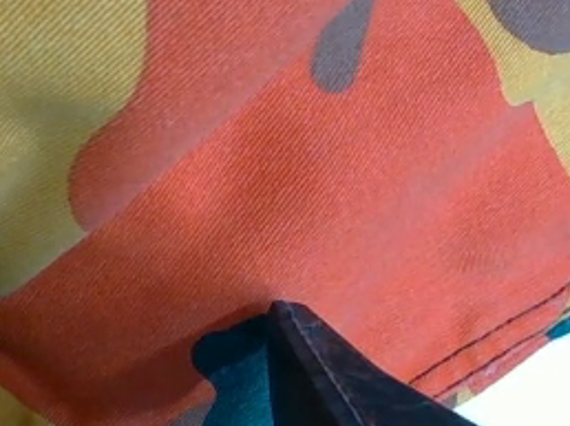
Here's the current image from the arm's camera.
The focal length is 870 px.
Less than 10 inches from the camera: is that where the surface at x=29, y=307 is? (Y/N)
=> Y
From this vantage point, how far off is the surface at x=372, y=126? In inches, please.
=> 5.8
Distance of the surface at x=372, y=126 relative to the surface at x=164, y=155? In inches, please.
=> 1.5
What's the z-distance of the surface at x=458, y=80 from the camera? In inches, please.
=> 6.0
